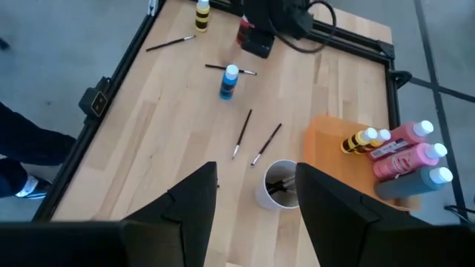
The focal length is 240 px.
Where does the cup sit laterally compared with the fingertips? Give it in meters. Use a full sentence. To line the gripper up with the cup, it needs to move 0.078 m right.
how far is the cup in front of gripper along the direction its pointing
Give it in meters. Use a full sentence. The approach depth from the fingertips to the cup is about 0.307 m.
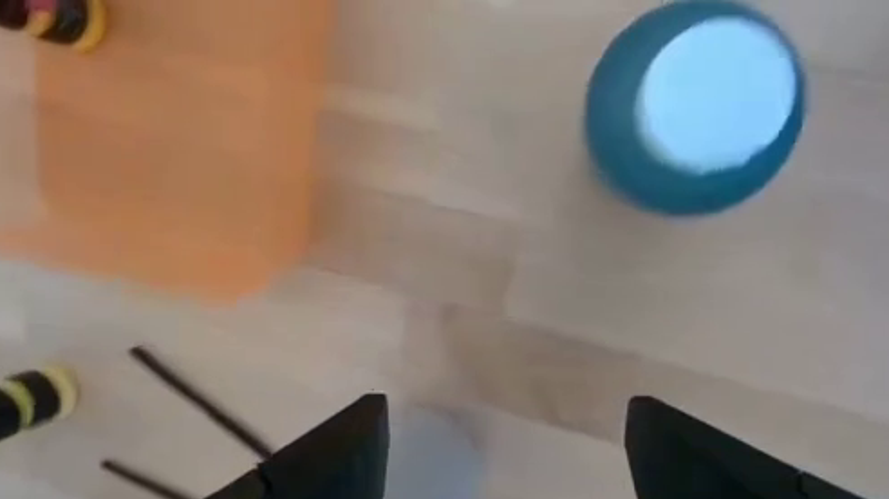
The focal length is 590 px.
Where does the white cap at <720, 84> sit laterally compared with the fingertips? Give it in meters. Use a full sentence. To line the gripper up with the white cap at <720, 84>, it needs to move 0.039 m right.
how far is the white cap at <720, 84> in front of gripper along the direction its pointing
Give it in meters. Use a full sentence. The approach depth from the fingertips to the white cap at <720, 84> is about 0.024 m.
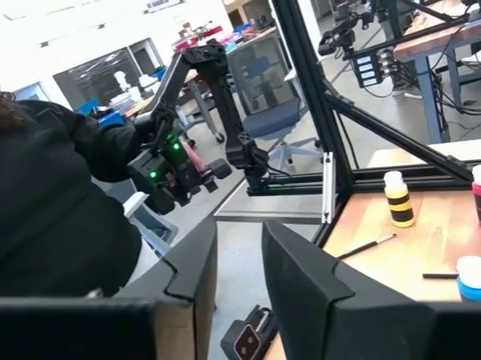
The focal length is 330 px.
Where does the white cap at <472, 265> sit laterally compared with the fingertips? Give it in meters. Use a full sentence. To line the gripper up with the white cap at <472, 265>, it needs to move 0.264 m right.
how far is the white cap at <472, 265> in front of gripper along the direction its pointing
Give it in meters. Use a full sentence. The approach depth from the fingertips to the white cap at <472, 265> is about 0.190 m.
